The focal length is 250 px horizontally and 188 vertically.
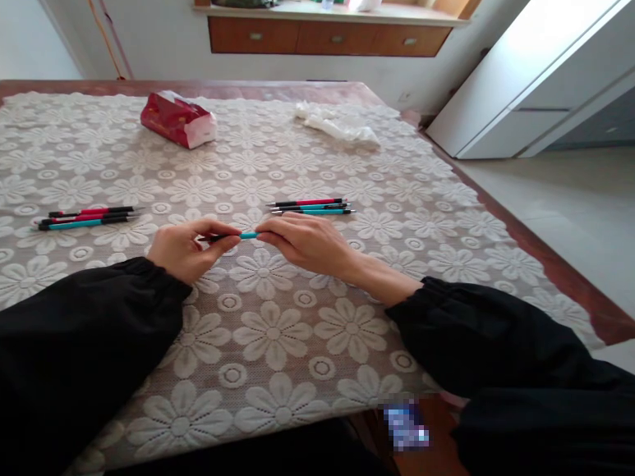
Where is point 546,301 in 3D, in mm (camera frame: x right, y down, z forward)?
(309, 119, 414)

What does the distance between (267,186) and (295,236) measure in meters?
0.201

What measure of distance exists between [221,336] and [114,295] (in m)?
0.130

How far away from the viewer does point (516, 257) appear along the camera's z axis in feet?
1.508

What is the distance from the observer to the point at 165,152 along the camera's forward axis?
44.2 cm

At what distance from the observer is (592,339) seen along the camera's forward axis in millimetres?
387

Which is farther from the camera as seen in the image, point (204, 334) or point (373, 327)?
point (373, 327)

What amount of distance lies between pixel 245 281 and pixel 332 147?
0.425 m

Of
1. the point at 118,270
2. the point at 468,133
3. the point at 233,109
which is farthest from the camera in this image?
the point at 468,133

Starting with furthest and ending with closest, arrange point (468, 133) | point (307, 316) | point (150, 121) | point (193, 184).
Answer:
point (468, 133) > point (150, 121) > point (193, 184) > point (307, 316)

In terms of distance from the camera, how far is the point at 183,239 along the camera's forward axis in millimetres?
251

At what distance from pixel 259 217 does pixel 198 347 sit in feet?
0.820

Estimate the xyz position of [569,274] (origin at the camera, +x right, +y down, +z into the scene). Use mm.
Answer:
(372, 76, 462)

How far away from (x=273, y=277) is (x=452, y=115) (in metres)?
2.245

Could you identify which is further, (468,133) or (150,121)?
(468,133)

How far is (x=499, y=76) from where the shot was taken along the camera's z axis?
1.716 meters

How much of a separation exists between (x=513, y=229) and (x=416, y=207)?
0.169 metres

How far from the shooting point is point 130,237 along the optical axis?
12.39 inches

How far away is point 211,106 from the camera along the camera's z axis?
1.911 feet

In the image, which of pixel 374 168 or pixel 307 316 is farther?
pixel 374 168

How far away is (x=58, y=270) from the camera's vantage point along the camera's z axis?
0.859 ft

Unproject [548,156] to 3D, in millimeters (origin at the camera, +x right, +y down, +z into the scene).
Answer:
(1665, -783, 2295)

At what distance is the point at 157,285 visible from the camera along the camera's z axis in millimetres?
225
